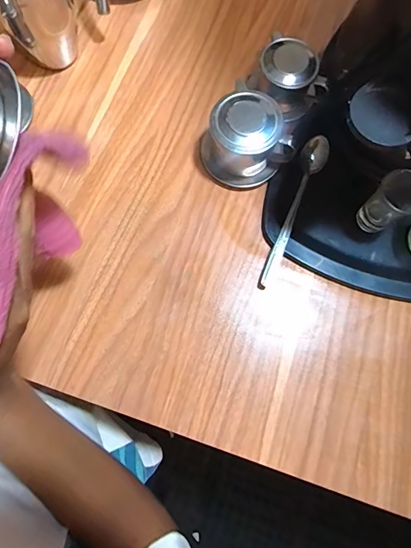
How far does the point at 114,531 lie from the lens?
0.29 meters

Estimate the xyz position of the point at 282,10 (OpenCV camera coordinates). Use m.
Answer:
(0.100, -0.345, 0.472)

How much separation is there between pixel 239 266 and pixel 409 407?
8.40 inches

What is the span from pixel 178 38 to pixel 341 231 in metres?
0.32

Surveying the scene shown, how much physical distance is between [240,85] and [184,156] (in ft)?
0.32

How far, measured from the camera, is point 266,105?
1.201ft

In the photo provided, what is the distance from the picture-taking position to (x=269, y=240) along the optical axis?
15.63 inches

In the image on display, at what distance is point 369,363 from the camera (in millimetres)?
372

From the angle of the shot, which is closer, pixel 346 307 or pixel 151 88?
pixel 346 307

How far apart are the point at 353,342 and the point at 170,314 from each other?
189 millimetres

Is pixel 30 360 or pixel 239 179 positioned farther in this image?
pixel 239 179

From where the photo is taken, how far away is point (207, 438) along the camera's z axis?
34.9 centimetres

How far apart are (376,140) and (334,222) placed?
6.05 inches

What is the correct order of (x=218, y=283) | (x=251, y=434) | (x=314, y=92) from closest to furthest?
(x=251, y=434) → (x=218, y=283) → (x=314, y=92)

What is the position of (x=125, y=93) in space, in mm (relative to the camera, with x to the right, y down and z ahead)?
(-97, -220, 441)

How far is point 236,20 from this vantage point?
468 millimetres

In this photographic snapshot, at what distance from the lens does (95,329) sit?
0.37m

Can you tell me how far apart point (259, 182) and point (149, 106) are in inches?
6.52

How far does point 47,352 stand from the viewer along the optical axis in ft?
1.20

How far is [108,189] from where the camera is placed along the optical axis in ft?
1.35

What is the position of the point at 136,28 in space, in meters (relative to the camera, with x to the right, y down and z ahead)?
(-0.089, -0.315, 0.463)

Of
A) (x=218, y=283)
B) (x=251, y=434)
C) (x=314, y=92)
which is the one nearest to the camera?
(x=251, y=434)

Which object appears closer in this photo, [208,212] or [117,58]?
[208,212]
